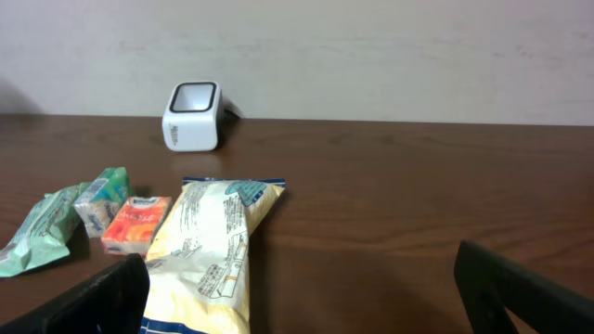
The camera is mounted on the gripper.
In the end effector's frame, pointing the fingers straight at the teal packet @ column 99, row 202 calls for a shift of 21 cm left and 10 cm down.
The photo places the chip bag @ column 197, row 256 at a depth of 26 cm.
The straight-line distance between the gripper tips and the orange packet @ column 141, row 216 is 29 cm.
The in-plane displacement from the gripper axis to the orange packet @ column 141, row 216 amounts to 17 cm left and 11 cm down.
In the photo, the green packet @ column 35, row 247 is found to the left of the gripper.
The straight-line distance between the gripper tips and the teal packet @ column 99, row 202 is 31 cm.
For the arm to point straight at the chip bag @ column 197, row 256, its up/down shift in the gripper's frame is 11 cm down.
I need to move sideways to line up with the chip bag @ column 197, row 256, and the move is 9 cm left.
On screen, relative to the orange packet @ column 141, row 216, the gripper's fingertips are lower.
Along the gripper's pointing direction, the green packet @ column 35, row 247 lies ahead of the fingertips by 16 cm.
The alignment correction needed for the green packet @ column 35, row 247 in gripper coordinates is 25 cm left and 12 cm down.
